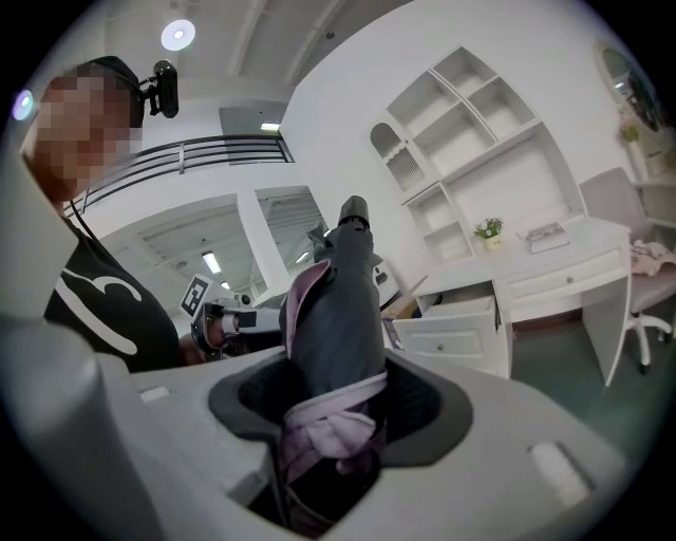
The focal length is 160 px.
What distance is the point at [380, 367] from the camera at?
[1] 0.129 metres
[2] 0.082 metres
2
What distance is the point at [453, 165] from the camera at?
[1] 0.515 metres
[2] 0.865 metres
2
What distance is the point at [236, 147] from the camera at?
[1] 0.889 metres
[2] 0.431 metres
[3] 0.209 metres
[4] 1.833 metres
4
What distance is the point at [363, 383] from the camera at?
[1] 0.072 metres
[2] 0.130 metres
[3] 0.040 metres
1
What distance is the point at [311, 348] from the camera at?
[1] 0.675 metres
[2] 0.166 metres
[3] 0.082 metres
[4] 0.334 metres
3
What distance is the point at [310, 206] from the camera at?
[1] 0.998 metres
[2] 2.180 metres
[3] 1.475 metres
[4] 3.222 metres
4
